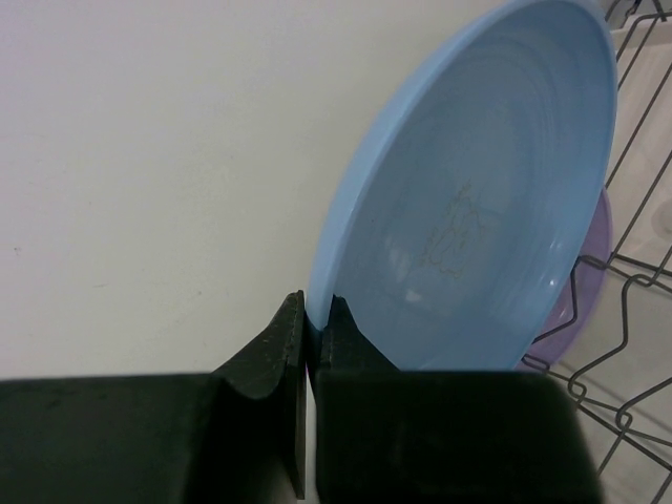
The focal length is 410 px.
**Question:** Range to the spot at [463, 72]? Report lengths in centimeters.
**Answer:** 14.1cm.

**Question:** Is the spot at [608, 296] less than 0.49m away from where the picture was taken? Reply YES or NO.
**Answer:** YES.

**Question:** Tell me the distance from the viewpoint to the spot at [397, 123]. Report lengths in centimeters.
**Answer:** 10.5cm.

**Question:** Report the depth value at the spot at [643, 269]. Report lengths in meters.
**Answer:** 0.314m.

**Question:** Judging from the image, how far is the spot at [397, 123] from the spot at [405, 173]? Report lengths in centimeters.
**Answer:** 4.6cm.

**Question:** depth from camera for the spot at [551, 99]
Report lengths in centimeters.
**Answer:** 17.5cm.

